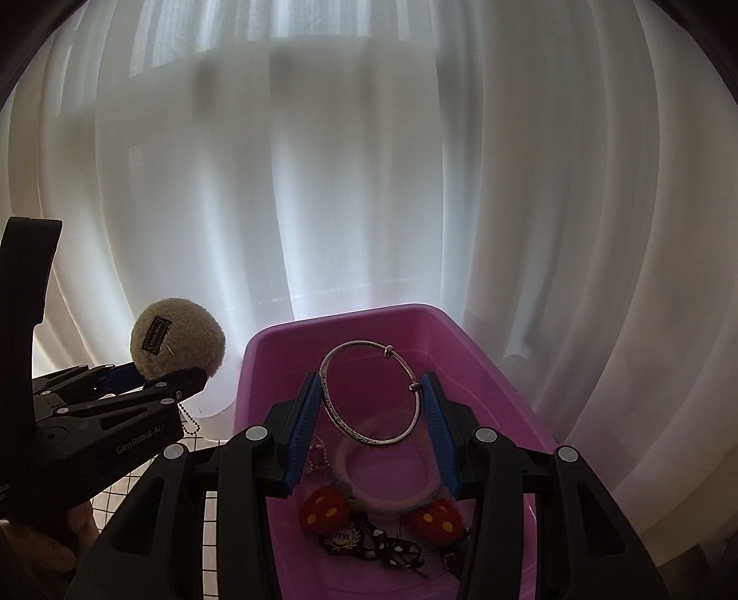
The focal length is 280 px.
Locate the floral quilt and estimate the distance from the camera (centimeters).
can't see any floral quilt
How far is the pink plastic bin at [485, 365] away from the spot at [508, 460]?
22.0 cm
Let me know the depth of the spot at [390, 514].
27.6 cm
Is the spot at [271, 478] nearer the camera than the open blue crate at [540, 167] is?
not in this picture
